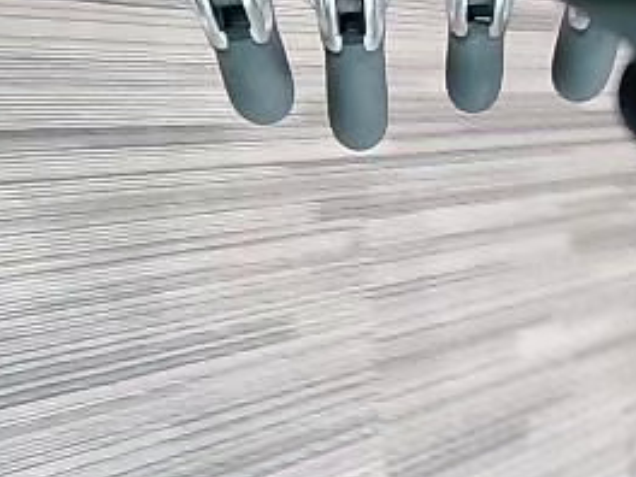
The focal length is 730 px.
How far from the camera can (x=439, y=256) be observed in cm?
77.6

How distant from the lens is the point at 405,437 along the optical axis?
75.9 cm

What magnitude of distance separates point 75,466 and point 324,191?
1.018 ft

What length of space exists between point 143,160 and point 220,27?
1.603 ft

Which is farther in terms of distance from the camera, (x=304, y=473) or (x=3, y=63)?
(x=304, y=473)

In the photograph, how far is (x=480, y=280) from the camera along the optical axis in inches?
31.59

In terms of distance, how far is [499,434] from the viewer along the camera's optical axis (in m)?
0.821

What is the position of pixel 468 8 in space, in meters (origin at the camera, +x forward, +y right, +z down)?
(0.154, 0.033, -0.050)

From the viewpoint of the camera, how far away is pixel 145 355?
0.626 m

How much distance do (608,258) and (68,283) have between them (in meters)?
0.645

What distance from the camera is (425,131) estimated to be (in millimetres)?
763

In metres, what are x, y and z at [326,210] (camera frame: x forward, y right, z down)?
(0.707, 0.010, -0.027)

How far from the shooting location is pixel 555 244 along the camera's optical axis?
2.821ft

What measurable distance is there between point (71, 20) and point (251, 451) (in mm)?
392

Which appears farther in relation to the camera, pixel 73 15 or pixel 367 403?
pixel 367 403

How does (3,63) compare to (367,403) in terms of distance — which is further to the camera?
(367,403)

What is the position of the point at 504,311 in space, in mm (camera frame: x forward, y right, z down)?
(821, 216, 84)

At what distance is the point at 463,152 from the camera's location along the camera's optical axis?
30.99 inches

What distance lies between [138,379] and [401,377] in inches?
10.48

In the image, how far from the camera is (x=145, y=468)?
0.629 metres
